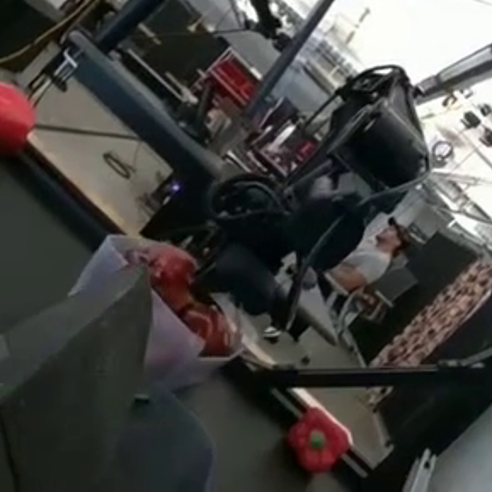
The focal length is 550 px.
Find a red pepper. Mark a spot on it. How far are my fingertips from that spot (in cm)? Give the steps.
Where the fingertips would meet: pixel (326, 288), depth: about 11.0 cm
Red pepper: pixel (317, 440), depth: about 66.7 cm
Ahead = object depth - fingertip depth = 66.7 - 11.0 = 55.7 cm
Right of the fingertips: about 4.1 cm
Down from the fingertips: about 28.2 cm
Total distance = sqrt(ahead^2 + right^2 + down^2) = sqrt(55.7^2 + 4.1^2 + 28.2^2) = 62.6 cm
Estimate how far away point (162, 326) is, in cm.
50.7
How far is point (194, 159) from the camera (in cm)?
104.6
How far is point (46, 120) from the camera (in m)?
3.662
